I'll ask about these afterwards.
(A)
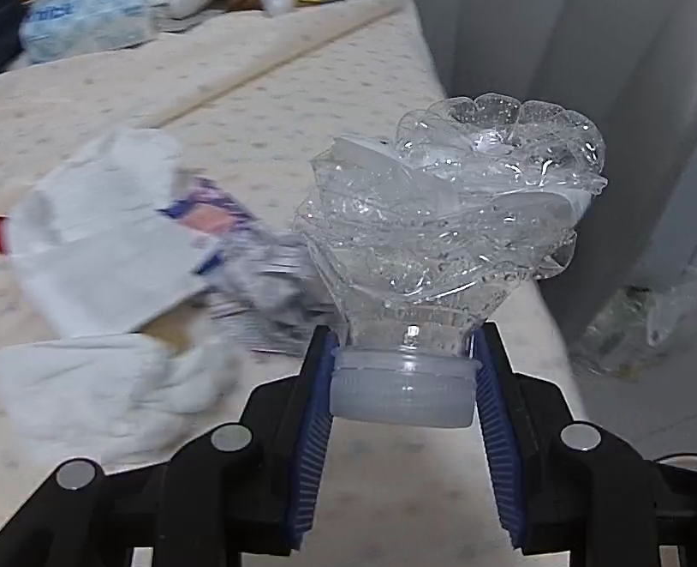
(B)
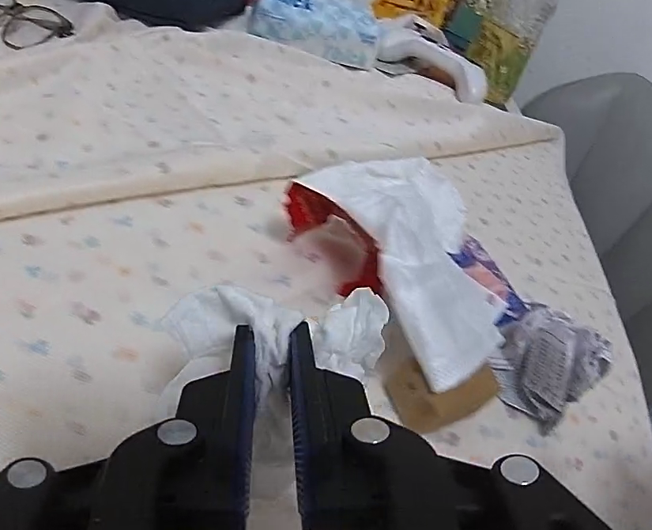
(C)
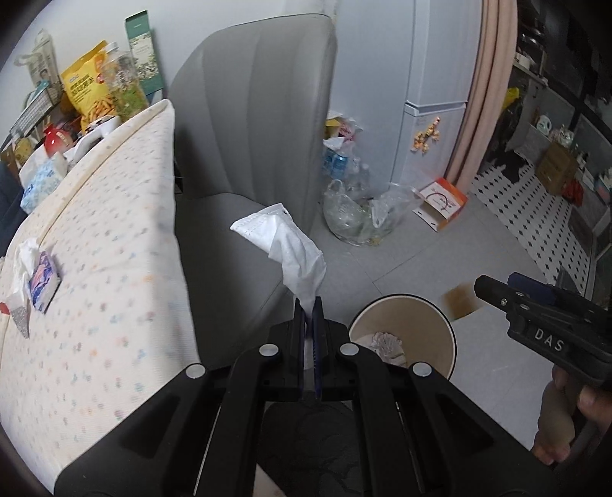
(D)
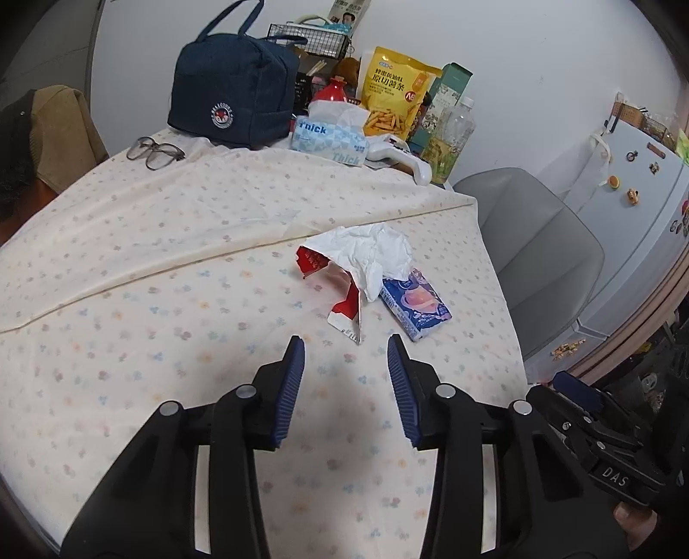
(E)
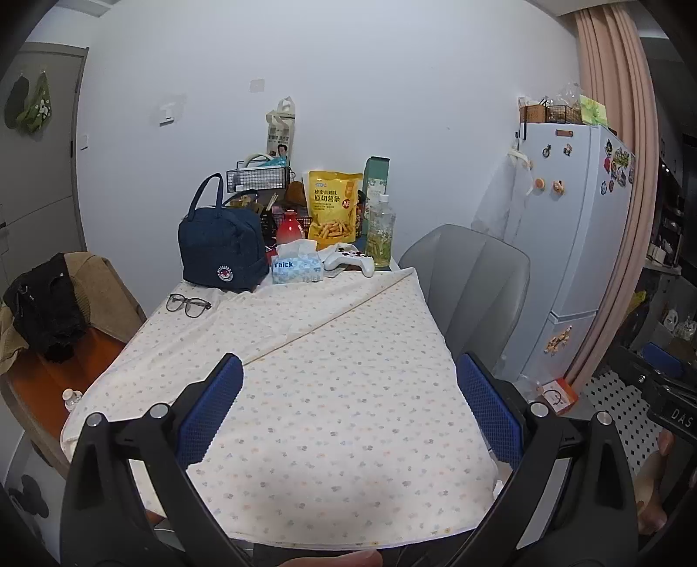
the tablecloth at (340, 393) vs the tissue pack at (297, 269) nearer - The tablecloth.
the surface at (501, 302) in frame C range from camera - 0.12m.
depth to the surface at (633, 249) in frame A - 0.48m.
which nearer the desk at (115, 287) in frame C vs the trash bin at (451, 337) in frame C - The desk.
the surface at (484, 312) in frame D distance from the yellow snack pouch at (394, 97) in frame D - 0.65m.
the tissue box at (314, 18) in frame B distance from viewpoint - 0.45m.
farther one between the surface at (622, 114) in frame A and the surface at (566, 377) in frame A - The surface at (622, 114) in frame A.
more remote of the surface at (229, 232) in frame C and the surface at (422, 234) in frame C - The surface at (422, 234) in frame C.
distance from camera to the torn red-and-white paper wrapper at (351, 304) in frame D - 0.24m.
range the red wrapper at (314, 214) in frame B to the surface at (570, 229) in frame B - 0.30m.
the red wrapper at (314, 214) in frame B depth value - 0.26m.
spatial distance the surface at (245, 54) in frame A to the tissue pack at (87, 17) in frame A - 0.18m.
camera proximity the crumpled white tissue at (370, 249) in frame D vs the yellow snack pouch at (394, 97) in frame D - The crumpled white tissue.
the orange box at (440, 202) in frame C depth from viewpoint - 1.02m.
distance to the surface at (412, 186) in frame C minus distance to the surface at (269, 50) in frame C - 0.67m.
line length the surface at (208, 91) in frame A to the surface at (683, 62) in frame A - 0.44m.
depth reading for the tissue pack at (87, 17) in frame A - 0.42m.
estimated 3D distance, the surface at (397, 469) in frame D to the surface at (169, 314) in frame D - 0.21m.
